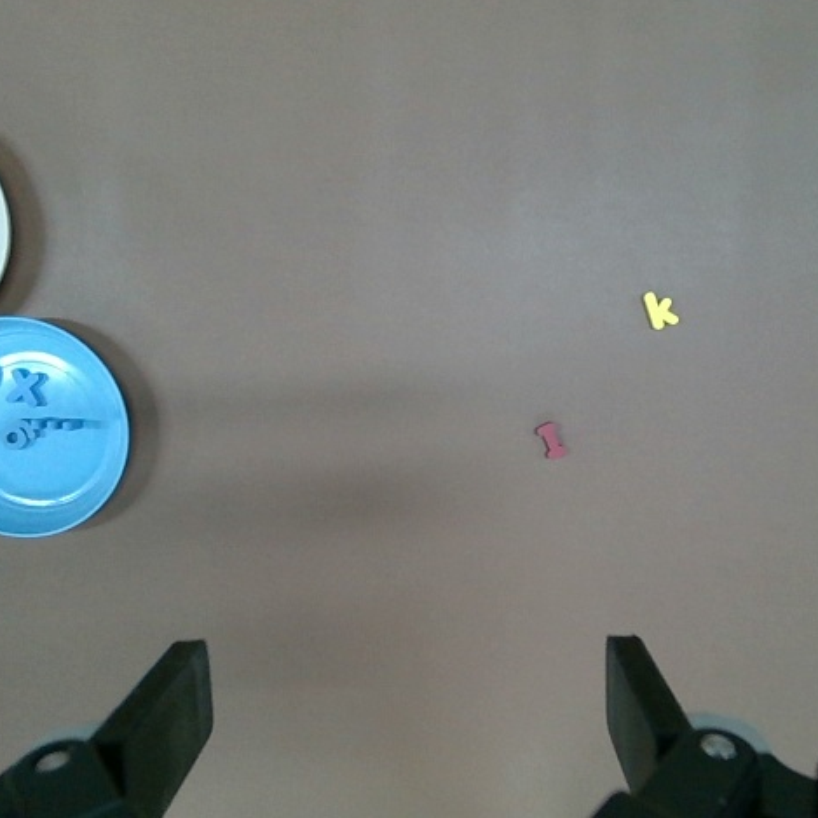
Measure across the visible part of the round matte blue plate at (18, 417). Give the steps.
Real size ~ 19.9 cm
Opposite edges: (17, 318), (17, 536)
Size in the image = 536 - 318 = 218 px
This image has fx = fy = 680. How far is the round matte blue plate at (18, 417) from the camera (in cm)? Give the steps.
Distance from the camera = focal length * real size / size in the image = 680 * 19.9 / 218 = 62.1 cm
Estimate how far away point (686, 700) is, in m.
0.642
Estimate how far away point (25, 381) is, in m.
0.606
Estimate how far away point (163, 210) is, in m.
0.591
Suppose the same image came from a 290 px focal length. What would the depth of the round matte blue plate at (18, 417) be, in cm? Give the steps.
Distance from the camera = focal length * real size / size in the image = 290 * 19.9 / 218 = 26.5 cm
